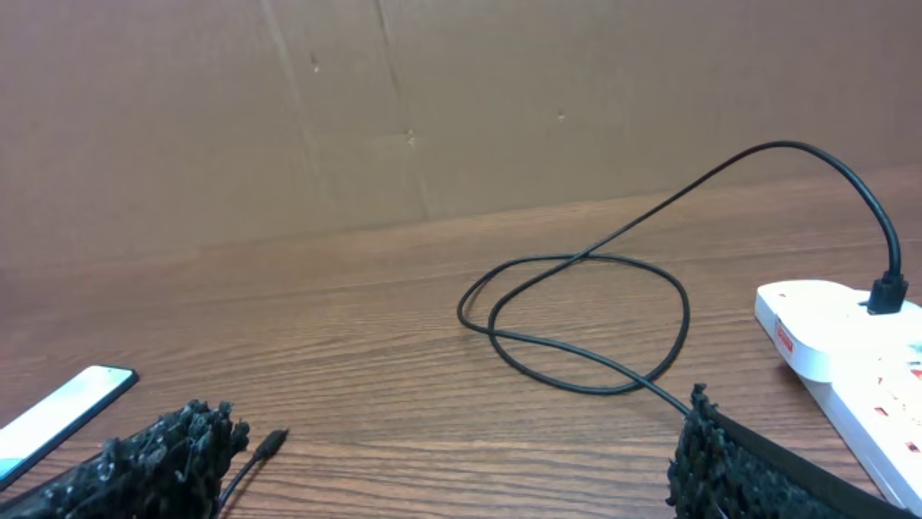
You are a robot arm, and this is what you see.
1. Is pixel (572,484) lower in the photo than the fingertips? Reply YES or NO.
YES
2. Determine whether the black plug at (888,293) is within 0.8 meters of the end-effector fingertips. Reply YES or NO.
YES
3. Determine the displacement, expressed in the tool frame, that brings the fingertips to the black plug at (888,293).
0.247 meters right, 0.059 meters down, 0.165 meters forward
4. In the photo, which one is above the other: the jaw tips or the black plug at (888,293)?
the black plug at (888,293)
